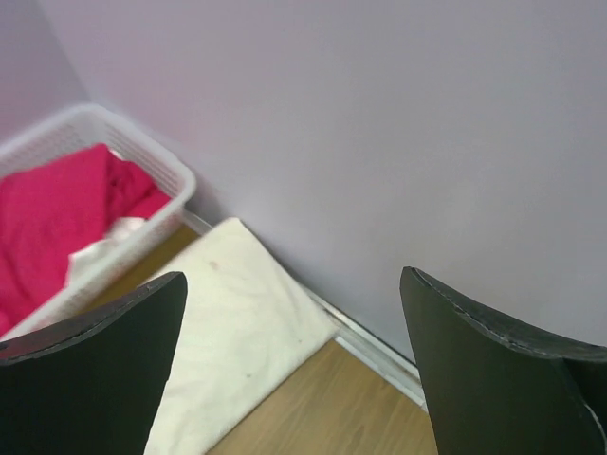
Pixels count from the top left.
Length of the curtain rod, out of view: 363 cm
Question: how much behind pixel [415, 178] is the basket at [142, 142]
(in centimeters)
Answer: About 22.9 centimetres further away.

Question: Kindly provide the distance between the point at [379, 346] and pixel [456, 38]. (in centimeters)
Answer: Straight line: 40.1 centimetres.

Question: Work out how far the point at [379, 346] is from the camera's viewpoint. (in centimeters)
Answer: Maybe 50.3 centimetres.

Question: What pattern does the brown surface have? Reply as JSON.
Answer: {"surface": "brown", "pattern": "wood grain"}

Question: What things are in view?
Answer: Basket, red and white cloths, wall or panel, gripper fingers

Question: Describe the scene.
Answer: A white cloth lies flat on a brown wood-look surface beside a plain grey wall or panel. To the left is a white basket holding bright pinkish-red fabric and something white. Two dark gripper fingers reach in from the lower corners.

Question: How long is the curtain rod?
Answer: The curtain rod is 363 cm long.

